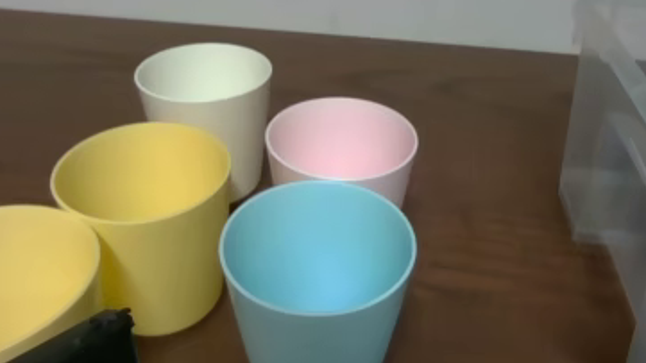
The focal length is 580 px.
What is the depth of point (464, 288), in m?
0.327
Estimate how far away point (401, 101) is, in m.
0.503
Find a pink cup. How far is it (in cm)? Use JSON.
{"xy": [337, 138], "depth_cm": 33.4}
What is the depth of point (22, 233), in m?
0.231
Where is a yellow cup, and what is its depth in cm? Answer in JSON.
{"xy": [138, 181], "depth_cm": 29.6}
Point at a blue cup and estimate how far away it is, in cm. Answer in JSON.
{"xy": [317, 240], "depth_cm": 27.3}
